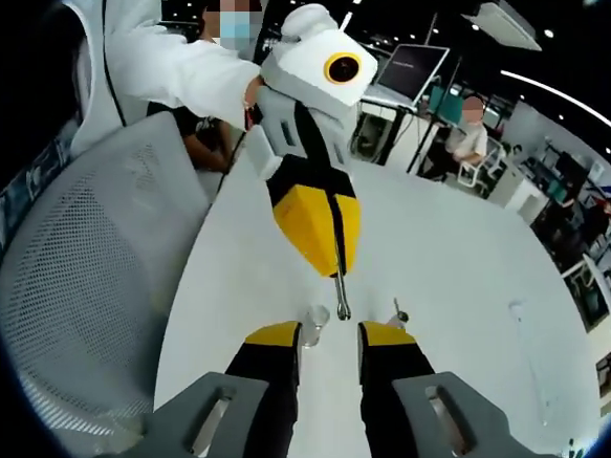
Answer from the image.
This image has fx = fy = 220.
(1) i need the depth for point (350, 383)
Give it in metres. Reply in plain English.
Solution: Depth: 0.186 m.
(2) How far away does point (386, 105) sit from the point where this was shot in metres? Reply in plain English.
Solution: 0.541 m, roughly.
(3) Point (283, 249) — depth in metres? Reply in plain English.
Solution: It's 0.301 m away.
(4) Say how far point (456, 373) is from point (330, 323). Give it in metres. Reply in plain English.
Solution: Best guess: 0.189 m.
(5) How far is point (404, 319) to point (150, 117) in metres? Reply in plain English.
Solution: approx 0.369 m
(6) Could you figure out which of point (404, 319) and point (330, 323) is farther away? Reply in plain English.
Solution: Farther: point (330, 323)
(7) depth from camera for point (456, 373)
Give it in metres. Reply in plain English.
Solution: Approximately 0.193 m.
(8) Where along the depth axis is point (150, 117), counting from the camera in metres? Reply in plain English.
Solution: Depth: 0.206 m.
